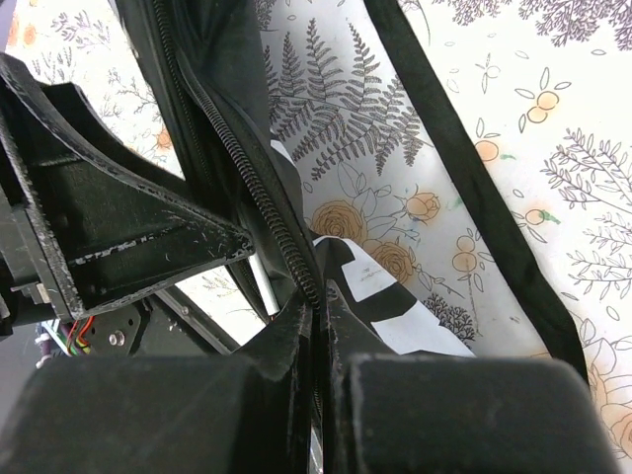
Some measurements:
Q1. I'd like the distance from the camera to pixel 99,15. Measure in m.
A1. 0.357 m

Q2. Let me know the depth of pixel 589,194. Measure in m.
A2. 0.186 m

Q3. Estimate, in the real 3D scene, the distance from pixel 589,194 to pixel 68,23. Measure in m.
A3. 0.469 m

